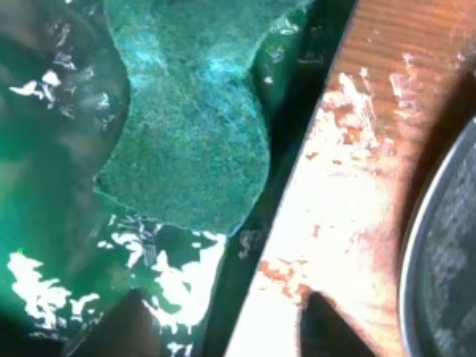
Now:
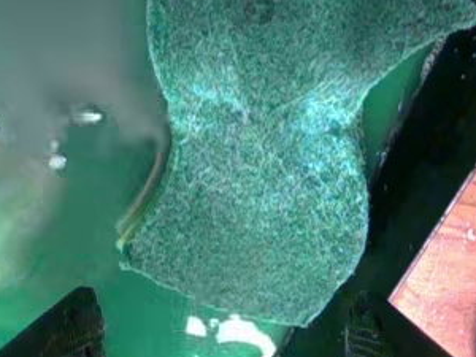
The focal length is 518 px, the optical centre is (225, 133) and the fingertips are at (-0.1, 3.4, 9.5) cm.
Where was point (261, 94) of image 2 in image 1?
[174, 54]
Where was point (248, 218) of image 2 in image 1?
[177, 146]
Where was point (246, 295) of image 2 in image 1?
[184, 211]
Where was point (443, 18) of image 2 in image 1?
out of view
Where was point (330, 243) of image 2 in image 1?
[242, 167]
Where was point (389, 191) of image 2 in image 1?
[284, 126]
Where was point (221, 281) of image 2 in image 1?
[164, 199]
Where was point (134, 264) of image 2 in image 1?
[103, 189]
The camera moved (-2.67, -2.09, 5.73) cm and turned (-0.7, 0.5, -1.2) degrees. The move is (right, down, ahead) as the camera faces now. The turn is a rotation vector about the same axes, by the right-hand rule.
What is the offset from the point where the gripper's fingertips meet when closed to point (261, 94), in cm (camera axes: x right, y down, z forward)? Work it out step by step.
In image 1: (174, 54)
Lens distortion: small
Without the rotation = (174, 54) rotated by (0.7, -0.5, 1.2) degrees = (171, 46)
Shift in x = 171 - 261 = -90 px
Pixels from centre = 171 - 225 = -54 px
Depth = (focal length * move right - pixels from centre * move ahead) / shift = (518 * (-2.67) - (-54) * 5.73) / (-90) = (-1383.06 - (-309.42)) / (-90) = -1073.64 / (-90) = 11.9 cm
Right of the camera = (x - centre x) * depth / focal length = (261 - 225) * 11.9 / 518 = 0.8 cm
Down from the camera = (y - centre y) * depth / focal length = (94 - 133) * 11.9 / 518 = -0.9 cm
Offset = (right, down, depth) - fingertips = (0.8, -0.9, 11.9) - (-0.1, 3.4, 9.5) = (0.9, -4.3, 2.4) cm
Would closing now pinch that exact spot? no
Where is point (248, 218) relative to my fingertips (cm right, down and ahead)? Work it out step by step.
In image 1: (177, 146)
Lens distortion: small
Without the rotation = (177, 146) rotated by (0.7, -0.5, 1.2) degrees = (172, 139)
Shift in y = 139 - 218 = -79 px
Pixels from centre = 139 - 133 = 6 px
Depth = (focal length * move down - pixels from centre * move ahead) / shift = (518 * (-2.09) - 6 * 5.73) / (-79) = (-1082.62 - 34.38) / (-79) = -1117 / (-79) = 14.1 cm
Right of the camera = (x - centre x) * depth / focal length = (248 - 225) * 14.1 / 518 = 0.6 cm
Down from the camera = (y - centre y) * depth / focal length = (218 - 133) * 14.1 / 518 = 2.3 cm
Offset = (right, down, depth) - fingertips = (0.6, 2.3, 14.1) - (-0.1, 3.4, 9.5) = (0.7, -1.1, 4.6) cm
Would closing now pinch that exact spot? no
